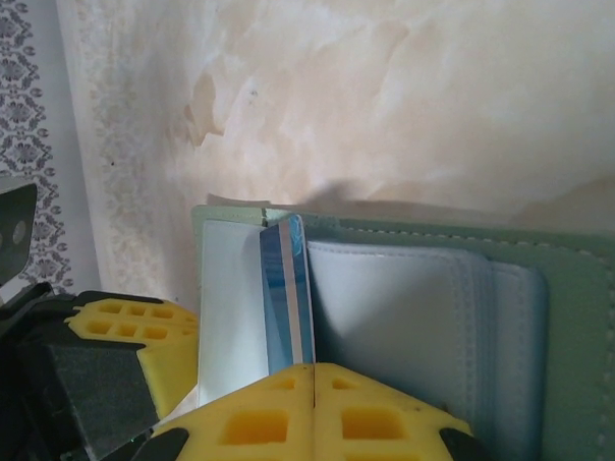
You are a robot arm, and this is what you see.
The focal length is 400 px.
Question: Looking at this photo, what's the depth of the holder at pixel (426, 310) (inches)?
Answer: 3

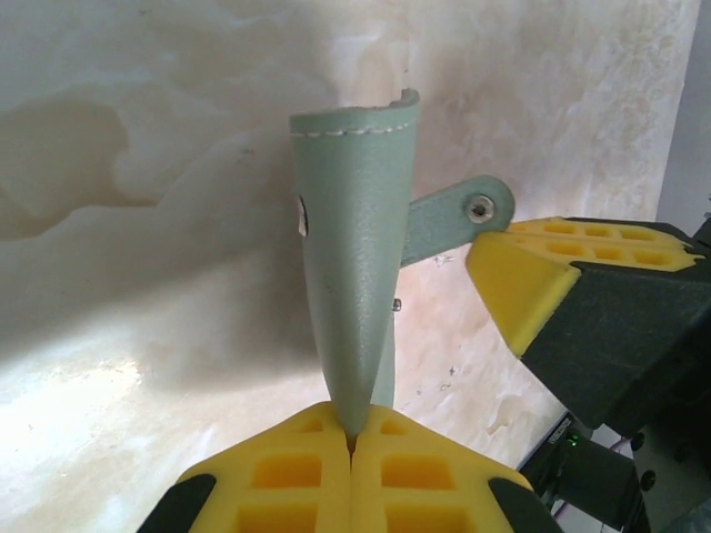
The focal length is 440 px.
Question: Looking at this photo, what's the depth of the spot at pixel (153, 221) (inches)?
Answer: 4

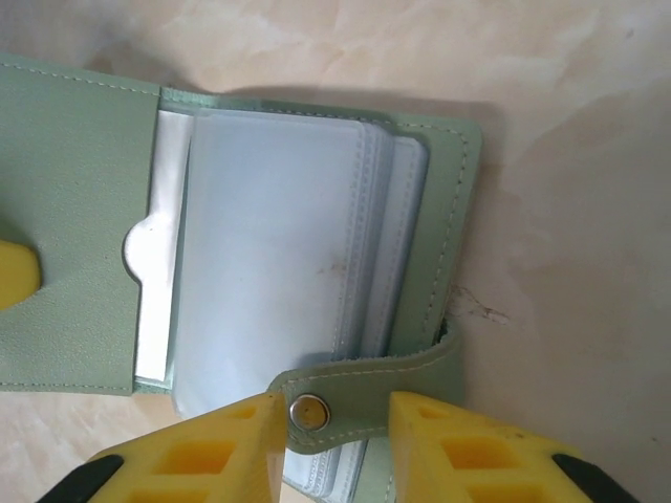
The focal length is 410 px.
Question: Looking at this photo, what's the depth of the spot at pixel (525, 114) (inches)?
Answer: 3

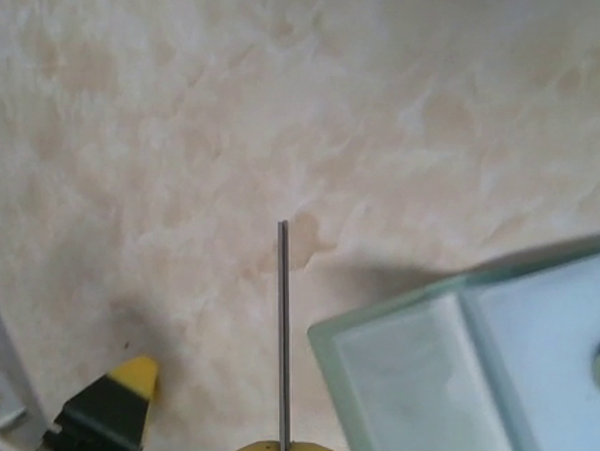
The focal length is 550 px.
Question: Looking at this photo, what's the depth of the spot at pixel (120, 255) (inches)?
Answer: 17

